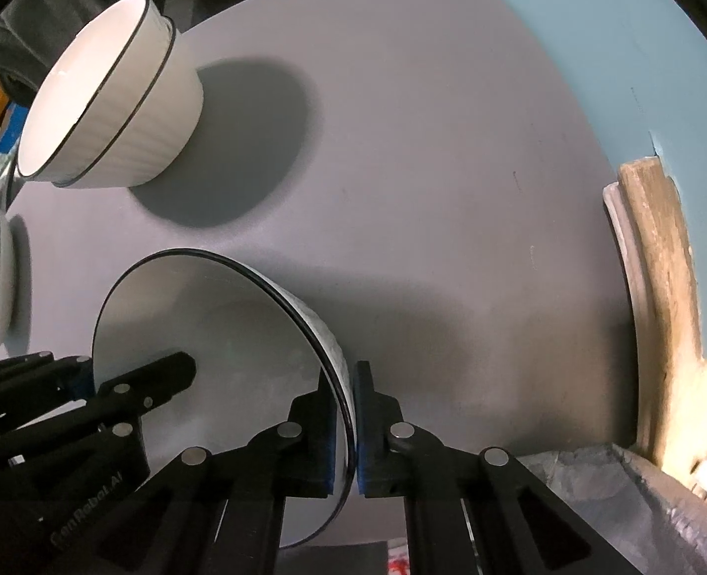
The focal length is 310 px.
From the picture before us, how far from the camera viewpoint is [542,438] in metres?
0.130

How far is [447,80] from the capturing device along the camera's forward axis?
133 mm

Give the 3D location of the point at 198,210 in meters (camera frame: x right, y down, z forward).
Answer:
(-0.086, -0.043, 0.151)

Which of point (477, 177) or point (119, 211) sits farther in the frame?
point (119, 211)

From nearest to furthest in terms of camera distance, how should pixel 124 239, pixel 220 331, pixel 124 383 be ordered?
pixel 124 383 → pixel 220 331 → pixel 124 239

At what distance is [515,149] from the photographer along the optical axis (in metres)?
0.130

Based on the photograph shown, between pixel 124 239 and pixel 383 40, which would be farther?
pixel 124 239

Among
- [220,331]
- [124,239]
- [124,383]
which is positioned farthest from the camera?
[124,239]

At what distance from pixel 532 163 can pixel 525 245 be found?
1.76 inches

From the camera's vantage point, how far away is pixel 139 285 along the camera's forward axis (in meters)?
0.089

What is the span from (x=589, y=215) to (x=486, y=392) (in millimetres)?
110

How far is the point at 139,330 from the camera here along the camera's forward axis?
0.333 feet

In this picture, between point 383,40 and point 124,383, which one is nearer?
point 124,383

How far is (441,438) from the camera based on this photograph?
0.137m

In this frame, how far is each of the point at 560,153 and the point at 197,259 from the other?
17.8cm

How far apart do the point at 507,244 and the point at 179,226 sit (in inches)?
6.86

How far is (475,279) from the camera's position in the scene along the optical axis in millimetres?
134

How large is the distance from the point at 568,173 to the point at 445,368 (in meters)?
0.124

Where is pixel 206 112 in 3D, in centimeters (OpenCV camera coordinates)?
(-8.9, -11.0, 15.1)

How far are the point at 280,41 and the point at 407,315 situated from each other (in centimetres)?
18.5

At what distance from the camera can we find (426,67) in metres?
0.134

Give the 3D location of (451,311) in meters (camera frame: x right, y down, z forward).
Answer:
(0.045, 0.011, 0.136)

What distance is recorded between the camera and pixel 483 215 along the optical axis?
0.438 ft
